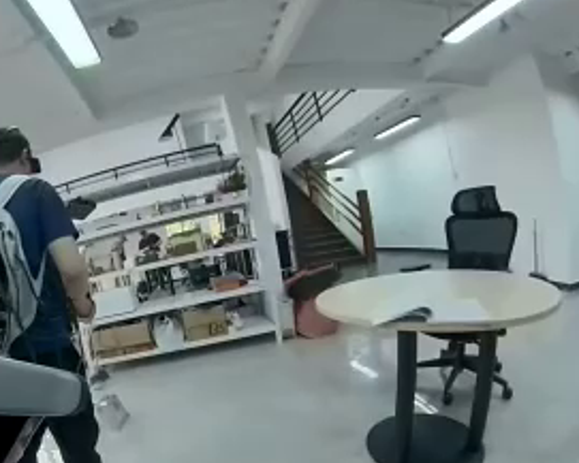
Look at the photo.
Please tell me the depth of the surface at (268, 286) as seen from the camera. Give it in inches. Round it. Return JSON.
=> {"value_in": 133}
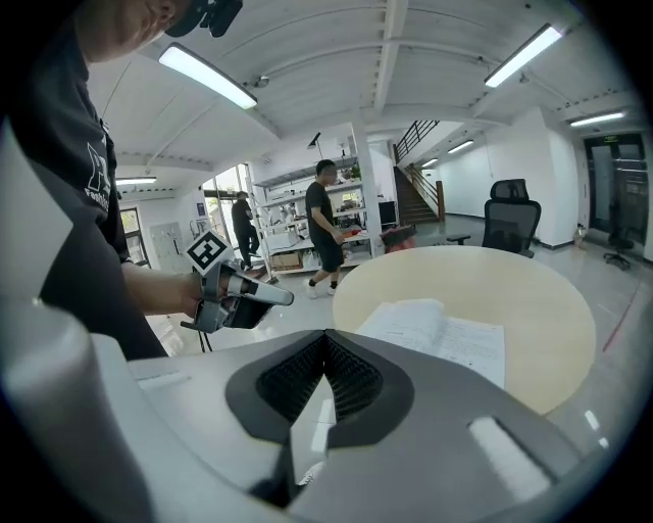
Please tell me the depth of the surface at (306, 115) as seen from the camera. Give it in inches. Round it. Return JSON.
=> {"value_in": 85}
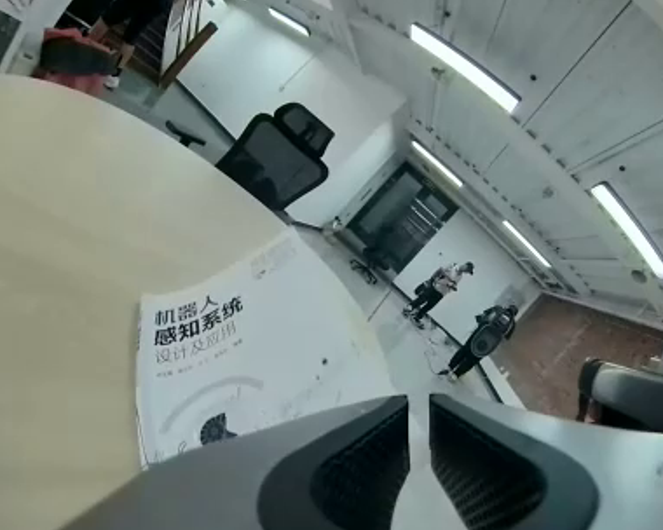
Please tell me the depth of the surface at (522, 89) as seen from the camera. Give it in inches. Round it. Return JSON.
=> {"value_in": 70}
